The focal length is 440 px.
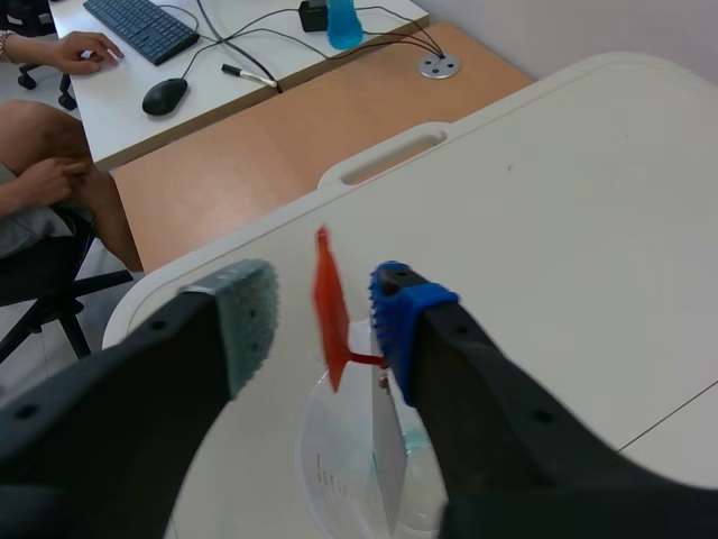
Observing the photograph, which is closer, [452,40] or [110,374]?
[110,374]

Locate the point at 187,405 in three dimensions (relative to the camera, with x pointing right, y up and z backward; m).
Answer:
(-0.033, -0.026, -0.082)

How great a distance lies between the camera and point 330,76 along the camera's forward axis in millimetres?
816

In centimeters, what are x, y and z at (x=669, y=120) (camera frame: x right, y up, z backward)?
(25.3, 12.1, -36.0)

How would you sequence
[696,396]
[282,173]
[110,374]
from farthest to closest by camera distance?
[282,173], [696,396], [110,374]

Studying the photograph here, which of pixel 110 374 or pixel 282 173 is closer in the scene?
pixel 110 374

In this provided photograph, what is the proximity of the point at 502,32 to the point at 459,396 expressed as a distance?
0.834m

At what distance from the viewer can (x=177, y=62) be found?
891mm

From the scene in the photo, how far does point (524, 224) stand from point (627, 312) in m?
0.091

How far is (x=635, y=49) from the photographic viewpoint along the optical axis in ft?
1.829

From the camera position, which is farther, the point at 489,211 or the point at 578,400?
the point at 489,211

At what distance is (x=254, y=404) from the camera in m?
0.279

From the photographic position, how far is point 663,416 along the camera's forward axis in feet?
0.800

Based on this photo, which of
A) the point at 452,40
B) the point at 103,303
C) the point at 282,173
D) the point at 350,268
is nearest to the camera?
the point at 350,268

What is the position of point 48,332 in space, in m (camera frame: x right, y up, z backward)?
(-1.064, -0.222, -1.457)

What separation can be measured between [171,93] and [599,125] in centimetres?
73.3

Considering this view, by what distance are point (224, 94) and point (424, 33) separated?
404 millimetres

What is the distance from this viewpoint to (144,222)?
0.674 m

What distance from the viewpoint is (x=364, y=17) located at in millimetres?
892

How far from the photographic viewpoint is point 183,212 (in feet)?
2.214

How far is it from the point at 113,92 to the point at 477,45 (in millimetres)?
714

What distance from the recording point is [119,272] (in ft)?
4.735

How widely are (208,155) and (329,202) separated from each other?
47.0 cm
